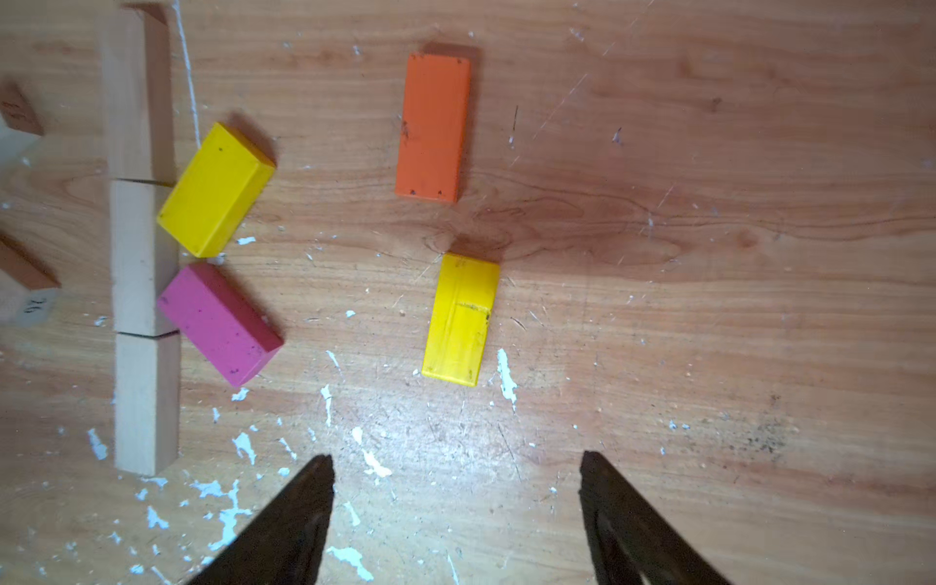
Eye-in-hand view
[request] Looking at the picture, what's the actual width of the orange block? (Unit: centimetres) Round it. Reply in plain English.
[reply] The orange block is approximately 3 cm in width.
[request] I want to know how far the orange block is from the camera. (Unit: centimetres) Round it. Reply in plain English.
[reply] Seen from the camera, the orange block lies at a depth of 15 cm.
